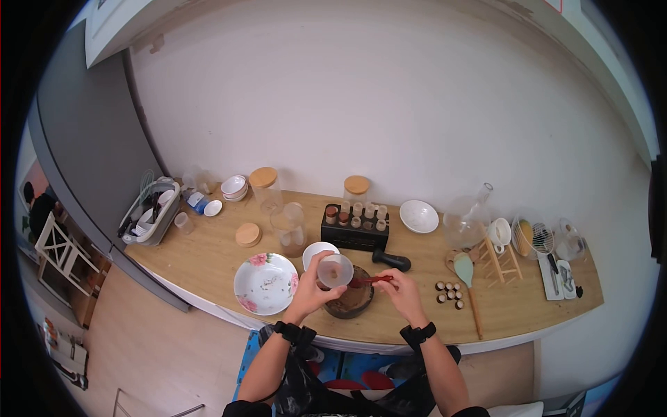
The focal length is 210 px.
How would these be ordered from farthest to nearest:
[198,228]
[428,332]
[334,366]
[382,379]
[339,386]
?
[334,366] > [198,228] > [382,379] > [339,386] > [428,332]

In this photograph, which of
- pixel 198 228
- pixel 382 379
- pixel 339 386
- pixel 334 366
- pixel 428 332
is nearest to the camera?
pixel 428 332

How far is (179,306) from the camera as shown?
110.2cm

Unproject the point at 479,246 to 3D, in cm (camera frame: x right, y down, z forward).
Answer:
(52.7, 13.9, 68.4)

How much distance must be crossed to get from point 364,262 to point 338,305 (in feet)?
0.630

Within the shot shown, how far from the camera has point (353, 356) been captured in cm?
93.5

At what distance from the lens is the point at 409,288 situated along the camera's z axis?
0.392m

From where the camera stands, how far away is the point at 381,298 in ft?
1.830

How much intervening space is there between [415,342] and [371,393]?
1.048 ft

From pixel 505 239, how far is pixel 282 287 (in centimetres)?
80.9

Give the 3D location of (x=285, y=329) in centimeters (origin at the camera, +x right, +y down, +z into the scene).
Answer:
(-10.5, 22.5, 34.8)

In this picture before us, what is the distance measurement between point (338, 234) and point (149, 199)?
939 millimetres

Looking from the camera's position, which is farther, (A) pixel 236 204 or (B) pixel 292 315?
(A) pixel 236 204

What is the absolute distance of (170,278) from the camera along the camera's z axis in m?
0.560

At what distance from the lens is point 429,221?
2.403 ft

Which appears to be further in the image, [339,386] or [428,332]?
[339,386]

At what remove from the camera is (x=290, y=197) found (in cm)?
80.5

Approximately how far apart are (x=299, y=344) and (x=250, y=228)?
459mm

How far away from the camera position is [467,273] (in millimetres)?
600

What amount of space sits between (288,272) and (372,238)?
0.272 meters

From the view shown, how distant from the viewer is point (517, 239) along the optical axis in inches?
26.61

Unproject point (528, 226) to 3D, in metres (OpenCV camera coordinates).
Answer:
(0.797, 0.072, 0.646)

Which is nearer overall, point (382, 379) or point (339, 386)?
point (339, 386)
